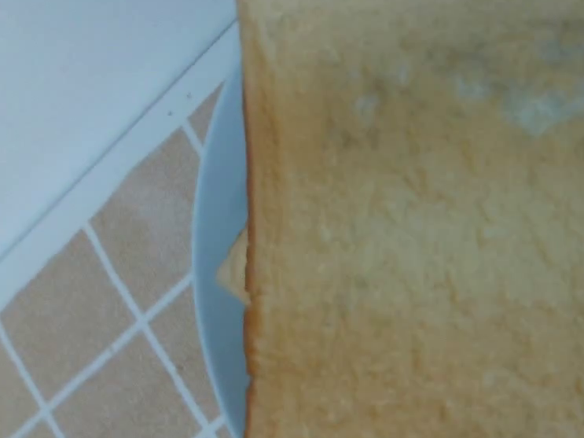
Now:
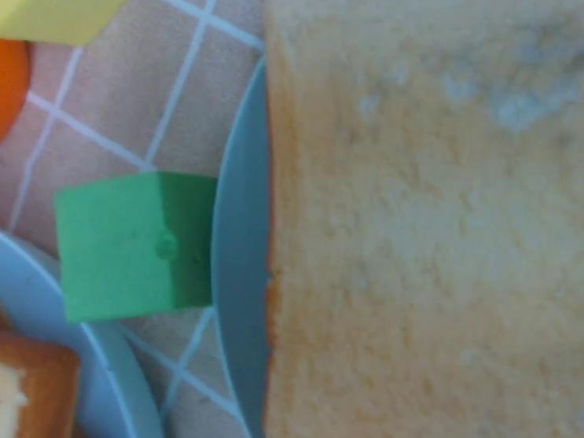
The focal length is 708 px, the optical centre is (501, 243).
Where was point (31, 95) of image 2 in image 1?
out of view
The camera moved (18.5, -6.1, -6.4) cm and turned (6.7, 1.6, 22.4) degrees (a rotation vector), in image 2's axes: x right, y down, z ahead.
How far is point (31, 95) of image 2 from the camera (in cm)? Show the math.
In image 1: out of view, so can't triangulate
Estimated depth ≈ 23.1 cm
